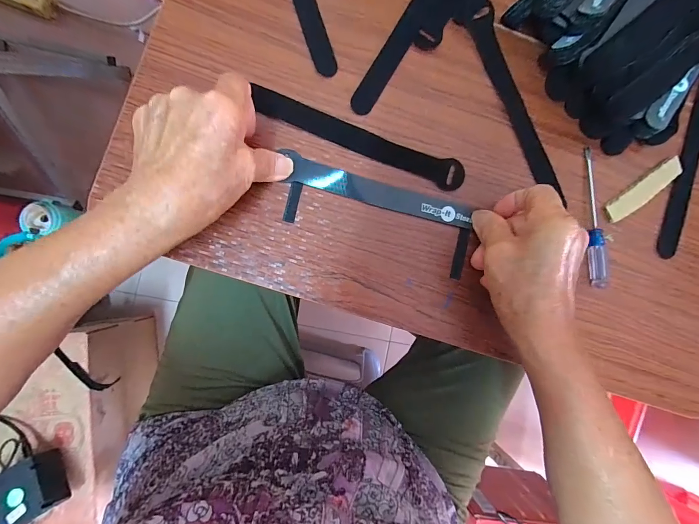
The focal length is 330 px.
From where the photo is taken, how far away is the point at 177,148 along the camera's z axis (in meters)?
0.19

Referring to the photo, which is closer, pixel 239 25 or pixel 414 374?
pixel 239 25

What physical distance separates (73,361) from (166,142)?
1.660 feet

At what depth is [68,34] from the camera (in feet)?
2.68

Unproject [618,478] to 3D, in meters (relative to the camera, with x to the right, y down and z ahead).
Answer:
(0.174, 0.140, 0.213)

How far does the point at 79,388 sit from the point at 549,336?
639mm

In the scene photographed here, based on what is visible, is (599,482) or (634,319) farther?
(634,319)

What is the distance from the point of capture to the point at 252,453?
266mm

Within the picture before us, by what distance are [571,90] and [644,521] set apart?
12.97 inches

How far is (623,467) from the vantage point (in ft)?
0.70

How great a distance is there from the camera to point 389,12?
0.29 meters

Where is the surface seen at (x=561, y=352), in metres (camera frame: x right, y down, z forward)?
(0.140, 0.059, 0.218)

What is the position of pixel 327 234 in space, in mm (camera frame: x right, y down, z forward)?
(-18, -23, 278)

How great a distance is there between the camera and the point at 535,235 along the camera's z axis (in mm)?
221

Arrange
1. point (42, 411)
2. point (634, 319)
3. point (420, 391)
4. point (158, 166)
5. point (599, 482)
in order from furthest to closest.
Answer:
point (42, 411)
point (420, 391)
point (634, 319)
point (599, 482)
point (158, 166)

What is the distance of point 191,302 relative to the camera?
0.36m

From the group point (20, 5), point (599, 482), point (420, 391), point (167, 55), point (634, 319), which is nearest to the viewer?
point (599, 482)

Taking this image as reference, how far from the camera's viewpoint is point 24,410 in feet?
1.66

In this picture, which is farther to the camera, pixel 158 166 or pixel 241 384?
pixel 241 384

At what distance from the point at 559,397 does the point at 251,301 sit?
285 mm

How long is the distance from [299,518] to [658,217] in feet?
1.28

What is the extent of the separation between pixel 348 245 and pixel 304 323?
1.907 ft

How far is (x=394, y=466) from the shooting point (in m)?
0.29
